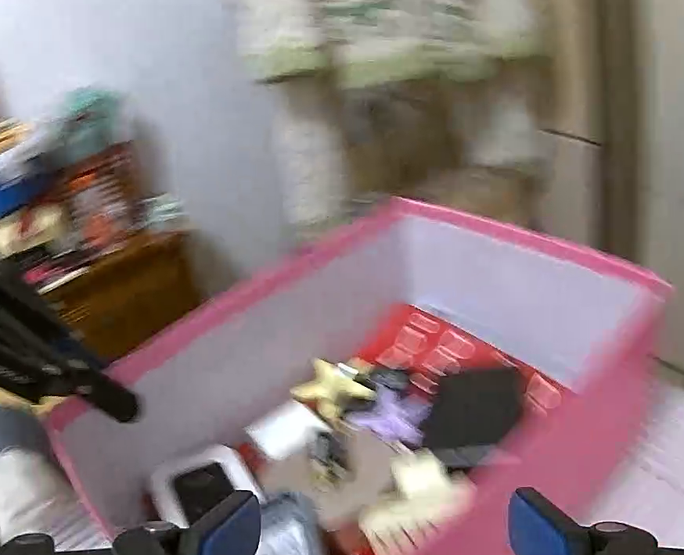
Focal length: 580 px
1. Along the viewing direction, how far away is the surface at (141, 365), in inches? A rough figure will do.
I'd estimate 13 inches.
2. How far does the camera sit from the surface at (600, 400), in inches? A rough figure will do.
Around 10 inches.
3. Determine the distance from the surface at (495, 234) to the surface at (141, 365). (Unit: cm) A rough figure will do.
24 centimetres
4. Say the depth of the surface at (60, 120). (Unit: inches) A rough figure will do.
48 inches.
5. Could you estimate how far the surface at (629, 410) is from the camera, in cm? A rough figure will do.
I'd estimate 30 centimetres.
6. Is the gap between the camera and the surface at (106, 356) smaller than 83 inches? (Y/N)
Y
